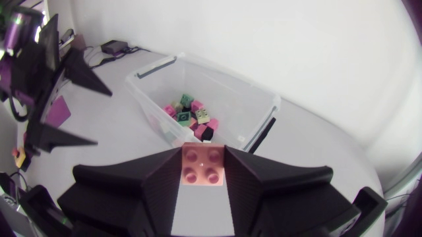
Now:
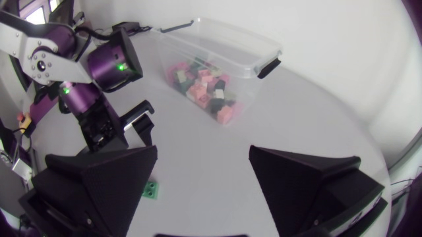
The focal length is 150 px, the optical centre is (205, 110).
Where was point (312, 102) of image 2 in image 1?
[308, 139]
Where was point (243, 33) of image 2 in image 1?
[233, 78]
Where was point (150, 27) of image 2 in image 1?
[139, 48]
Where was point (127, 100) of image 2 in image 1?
[113, 147]
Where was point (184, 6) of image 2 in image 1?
[172, 27]
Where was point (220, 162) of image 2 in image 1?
[205, 221]
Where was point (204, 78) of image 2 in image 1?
hidden
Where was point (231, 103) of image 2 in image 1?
hidden
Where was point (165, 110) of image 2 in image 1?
hidden
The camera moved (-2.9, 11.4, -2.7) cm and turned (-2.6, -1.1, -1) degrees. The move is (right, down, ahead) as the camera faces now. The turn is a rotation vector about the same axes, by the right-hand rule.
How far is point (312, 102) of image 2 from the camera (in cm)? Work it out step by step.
Match in image 1: (308, 139)
Lens distortion: too large to triangulate
Depth ≈ 43.1 cm
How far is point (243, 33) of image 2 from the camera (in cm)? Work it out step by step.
Match in image 1: (233, 78)
Lens distortion: too large to triangulate
Depth ≈ 33.8 cm
